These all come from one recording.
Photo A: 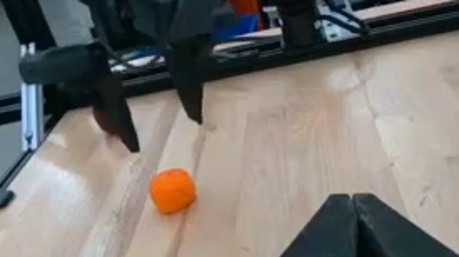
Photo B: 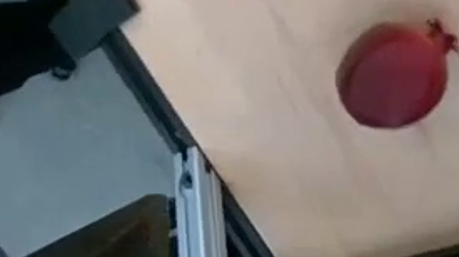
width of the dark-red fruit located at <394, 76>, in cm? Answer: Somewhere near 4.4 cm.
